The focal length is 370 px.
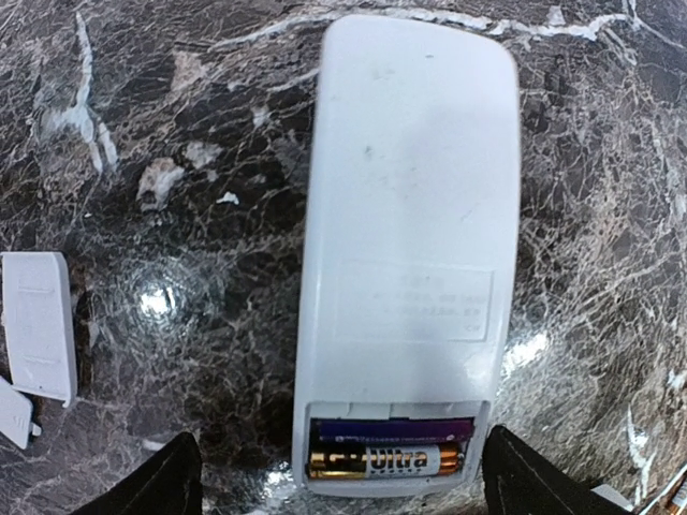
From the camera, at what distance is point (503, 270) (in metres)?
0.085

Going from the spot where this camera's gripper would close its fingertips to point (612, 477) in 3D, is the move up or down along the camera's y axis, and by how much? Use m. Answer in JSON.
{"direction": "down", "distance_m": 0.042}

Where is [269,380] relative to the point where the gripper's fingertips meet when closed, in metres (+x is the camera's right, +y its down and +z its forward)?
(-0.021, -0.019, 0.008)

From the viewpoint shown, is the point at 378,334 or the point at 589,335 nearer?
the point at 378,334

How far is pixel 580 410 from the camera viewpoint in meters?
0.107

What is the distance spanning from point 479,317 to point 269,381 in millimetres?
60

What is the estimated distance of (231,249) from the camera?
9.9 cm

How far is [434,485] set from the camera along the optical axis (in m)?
0.090

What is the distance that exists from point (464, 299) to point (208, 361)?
0.071m

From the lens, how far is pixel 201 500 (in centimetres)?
8.7

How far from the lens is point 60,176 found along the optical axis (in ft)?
0.311

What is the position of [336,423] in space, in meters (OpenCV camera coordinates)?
(0.001, 0.041, 0.086)

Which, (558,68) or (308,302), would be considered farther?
(558,68)

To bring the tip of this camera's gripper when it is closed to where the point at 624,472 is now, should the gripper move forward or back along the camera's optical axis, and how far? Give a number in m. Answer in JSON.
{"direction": "forward", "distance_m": 0.018}

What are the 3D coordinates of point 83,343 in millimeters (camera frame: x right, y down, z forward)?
(-80, 27, 96)

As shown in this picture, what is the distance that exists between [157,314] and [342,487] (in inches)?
2.82

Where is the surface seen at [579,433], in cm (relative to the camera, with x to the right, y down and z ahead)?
(9.3, 6.6, 10.7)

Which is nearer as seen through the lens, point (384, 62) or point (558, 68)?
point (384, 62)

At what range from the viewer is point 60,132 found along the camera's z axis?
94 mm

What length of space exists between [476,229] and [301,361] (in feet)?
0.172

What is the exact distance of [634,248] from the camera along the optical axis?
0.108 m

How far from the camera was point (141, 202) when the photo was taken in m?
0.097

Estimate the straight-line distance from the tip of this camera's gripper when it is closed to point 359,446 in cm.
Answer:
0.8

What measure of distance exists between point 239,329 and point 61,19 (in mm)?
136

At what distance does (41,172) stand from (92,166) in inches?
0.91
